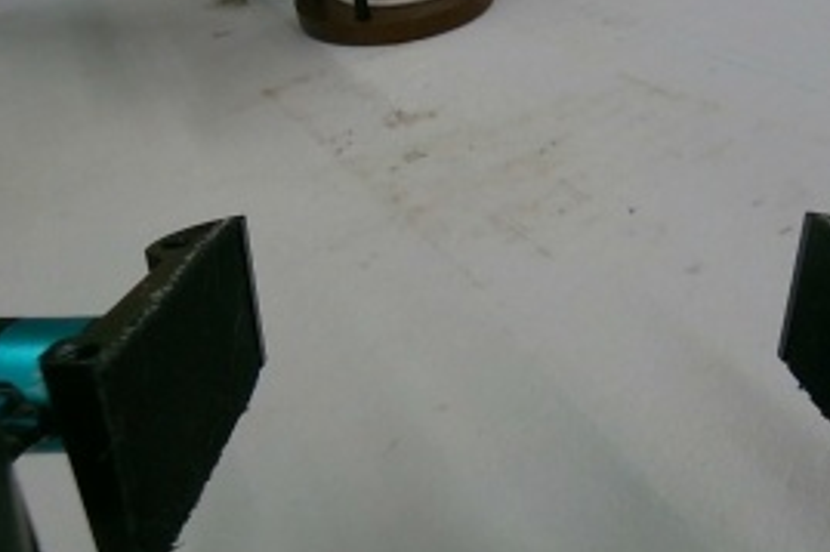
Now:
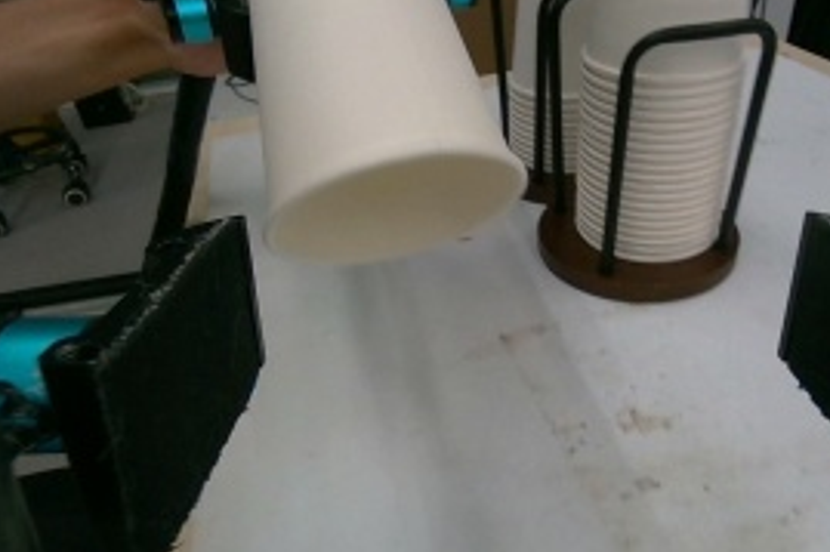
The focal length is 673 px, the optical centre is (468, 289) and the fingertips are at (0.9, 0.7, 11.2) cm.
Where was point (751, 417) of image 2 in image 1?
[511, 94]
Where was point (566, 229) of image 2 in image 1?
out of view
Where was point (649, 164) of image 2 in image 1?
out of view
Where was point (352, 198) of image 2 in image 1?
out of view
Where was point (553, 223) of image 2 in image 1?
out of view
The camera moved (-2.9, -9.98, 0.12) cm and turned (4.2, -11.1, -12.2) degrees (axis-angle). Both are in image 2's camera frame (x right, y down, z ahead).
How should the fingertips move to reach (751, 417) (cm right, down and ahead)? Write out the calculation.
Same point in image 1: (511, 94)
Lens distortion: small
With the camera's turn undone = (511, 94) rotated by (-4.2, 11.1, 12.2) degrees = (679, 168)
Parallax in y = 168 − 417 = -249 px
Pixels from centre = 168 − 289 = -121 px
Depth = (focal length × move down − pixels from centre × move ahead) / parallax = (673 × (-9.98) − (-121) × 0.12) / (-249) = (-6716.54 − (-14.52)) / (-249) = -6702.02 / (-249) = 26.9 cm
Right of the camera = (x − centre x) × depth / focal length = (751 − 468) × 26.9 / 673 = 11.3 cm
Down from the camera = (y − centre y) × depth / focal length = (417 − 289) × 26.9 / 673 = 5.1 cm
From the fingertips = (right, down, depth) − fingertips = (11.3, 5.1, 26.9) − (0.9, 0.7, 11.2) = (10.4, 4.4, 15.7) cm
If I closed now, would that point be between the fingertips? no
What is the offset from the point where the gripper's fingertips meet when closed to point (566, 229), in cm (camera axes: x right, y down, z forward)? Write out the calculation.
Same point in image 1: out of view, so can't triangulate
Estimated depth ≈ 37.0 cm
Right of the camera = (x − centre x) × depth / focal length = (566 − 468) × 37.0 / 673 = 5.4 cm
Down from the camera = (y − centre y) × depth / focal length = (229 − 289) × 37.0 / 673 = -3.3 cm
From the fingertips = (right, down, depth) − fingertips = (5.4, -3.3, 37.0) − (0.9, 0.7, 11.2) = (4.5, -4.0, 25.8) cm
If I closed now, would that point be between the fingertips? no
